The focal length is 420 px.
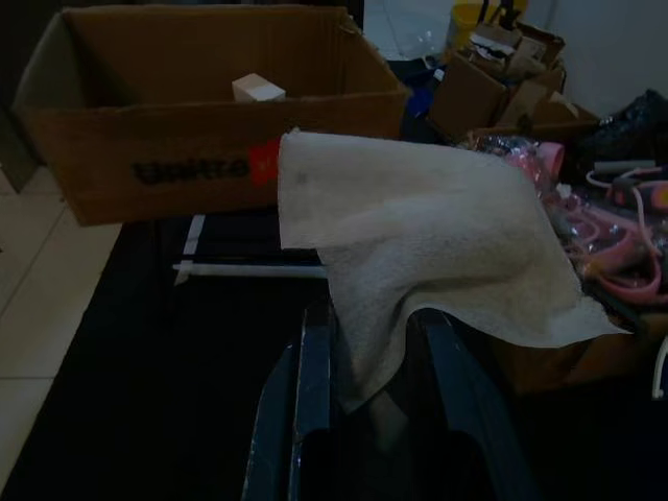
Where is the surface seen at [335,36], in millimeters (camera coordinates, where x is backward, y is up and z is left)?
(-739, 362, -4)

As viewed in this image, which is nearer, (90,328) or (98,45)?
(98,45)

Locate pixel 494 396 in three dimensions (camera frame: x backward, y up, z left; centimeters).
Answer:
(-7.6, -2.7, -2.9)

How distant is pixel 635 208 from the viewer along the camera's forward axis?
70.4cm

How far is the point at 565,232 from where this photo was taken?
2.315 ft

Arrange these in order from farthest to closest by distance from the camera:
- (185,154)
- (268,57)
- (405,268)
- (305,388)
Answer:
(268,57) → (185,154) → (405,268) → (305,388)

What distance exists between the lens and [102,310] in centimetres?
92.5

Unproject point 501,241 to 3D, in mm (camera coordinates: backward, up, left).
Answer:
(-101, 1, -40)

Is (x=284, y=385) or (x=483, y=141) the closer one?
(x=284, y=385)

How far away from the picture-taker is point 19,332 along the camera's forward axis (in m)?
0.896

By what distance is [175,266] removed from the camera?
3.301ft

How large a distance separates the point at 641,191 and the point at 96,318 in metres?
1.068

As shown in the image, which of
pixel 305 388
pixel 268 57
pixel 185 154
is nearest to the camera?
pixel 305 388

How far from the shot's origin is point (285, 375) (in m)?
0.076

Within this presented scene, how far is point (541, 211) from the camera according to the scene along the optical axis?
119 mm

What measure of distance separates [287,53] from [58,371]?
0.750m

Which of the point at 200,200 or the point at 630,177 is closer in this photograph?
the point at 200,200

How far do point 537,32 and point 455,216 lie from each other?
1.406 metres

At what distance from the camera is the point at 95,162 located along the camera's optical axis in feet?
1.611

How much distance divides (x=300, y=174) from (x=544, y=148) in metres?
0.848

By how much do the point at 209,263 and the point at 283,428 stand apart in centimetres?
98.5

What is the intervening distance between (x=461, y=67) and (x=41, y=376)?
133.0cm

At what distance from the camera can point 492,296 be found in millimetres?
104
